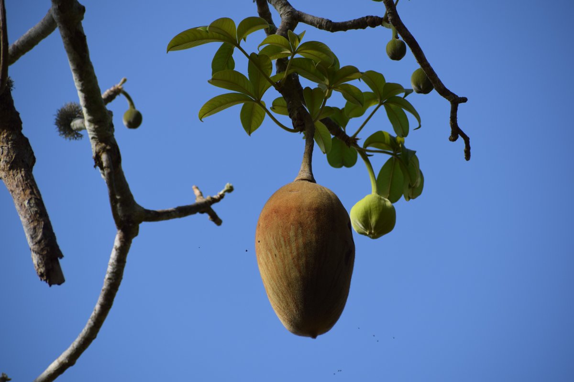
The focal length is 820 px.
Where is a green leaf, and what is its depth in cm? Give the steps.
Location: (194, 39)
Opposite edges: (167, 44), (227, 38)
Span in the image = sqrt((227 - 167)^2 + (44 - 38)^2) = 60 px
Actual span ≈ 7.5 cm
Depth = focal length * actual span / span in the image = 820 * 7.5 / 60 = 102.5 cm
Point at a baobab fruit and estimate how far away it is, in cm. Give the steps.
Location: (306, 256)
Opposite edges: (300, 181), (312, 336)
Span in the image = sqrt((312 - 300)^2 + (336 - 181)^2) = 155 px
Actual span ≈ 16.5 cm
Depth = focal length * actual span / span in the image = 820 * 16.5 / 155 = 87.3 cm
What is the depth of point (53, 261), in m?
0.91
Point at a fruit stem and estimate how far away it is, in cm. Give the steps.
Location: (307, 152)
Opposite edges: (305, 180), (310, 115)
Span in the image = sqrt((310 - 305)^2 + (180 - 115)^2) = 65 px
Actual span ≈ 7.6 cm
Depth = focal length * actual span / span in the image = 820 * 7.6 / 65 = 95.9 cm
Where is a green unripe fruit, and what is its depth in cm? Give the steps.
Location: (373, 216)
Opposite edges: (350, 220), (395, 213)
Span in the image = sqrt((395 - 350)^2 + (220 - 213)^2) = 46 px
Actual span ≈ 6.1 cm
Depth = focal length * actual span / span in the image = 820 * 6.1 / 46 = 108.7 cm
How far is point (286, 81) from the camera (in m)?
1.04
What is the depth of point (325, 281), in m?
0.85
